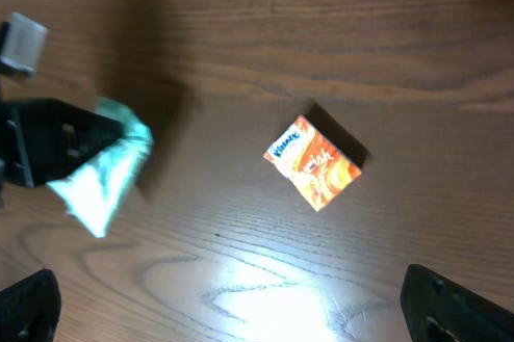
Q1. To centre the pale white-green packet @ (93, 190) in the photo, should the pale white-green packet @ (93, 190) be slid left or right, as seen from the camera?
A1. Right

Q2. With x increasing rightward, is the step dx from the pale white-green packet @ (93, 190) to the image centre positive?
A2. Yes

